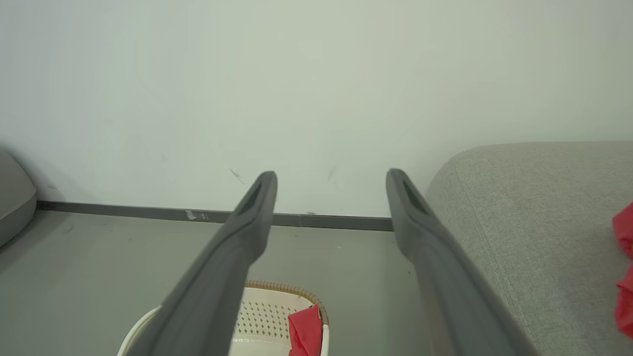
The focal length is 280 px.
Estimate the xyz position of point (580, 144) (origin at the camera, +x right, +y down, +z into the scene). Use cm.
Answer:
(36.9, -4.6, 37.4)

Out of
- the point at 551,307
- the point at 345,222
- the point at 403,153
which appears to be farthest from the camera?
the point at 345,222

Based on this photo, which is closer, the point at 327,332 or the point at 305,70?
the point at 327,332

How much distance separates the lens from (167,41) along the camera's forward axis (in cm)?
54.5

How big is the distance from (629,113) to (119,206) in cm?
128.6

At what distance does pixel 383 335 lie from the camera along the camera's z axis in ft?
1.739

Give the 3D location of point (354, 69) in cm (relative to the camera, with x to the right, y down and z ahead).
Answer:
(7.1, -20.1, 50.7)

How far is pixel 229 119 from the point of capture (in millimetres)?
626

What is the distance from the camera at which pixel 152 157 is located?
742mm

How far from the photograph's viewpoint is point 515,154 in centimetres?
37.6

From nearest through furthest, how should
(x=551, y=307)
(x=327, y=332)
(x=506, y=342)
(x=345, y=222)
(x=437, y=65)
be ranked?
1. (x=506, y=342)
2. (x=551, y=307)
3. (x=327, y=332)
4. (x=437, y=65)
5. (x=345, y=222)

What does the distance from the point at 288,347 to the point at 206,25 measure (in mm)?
622

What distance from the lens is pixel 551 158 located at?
34.6 centimetres

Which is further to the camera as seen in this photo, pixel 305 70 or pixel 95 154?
pixel 95 154

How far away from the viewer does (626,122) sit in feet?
1.513

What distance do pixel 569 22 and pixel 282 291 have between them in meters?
0.621

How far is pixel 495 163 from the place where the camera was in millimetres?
368

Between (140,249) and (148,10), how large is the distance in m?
0.616

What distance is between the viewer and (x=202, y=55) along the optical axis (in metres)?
0.549

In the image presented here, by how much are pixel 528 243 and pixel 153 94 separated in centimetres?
72.6

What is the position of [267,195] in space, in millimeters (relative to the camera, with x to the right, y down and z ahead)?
(-16, 6, 94)

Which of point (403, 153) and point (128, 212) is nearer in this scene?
point (403, 153)

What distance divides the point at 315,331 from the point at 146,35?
631mm
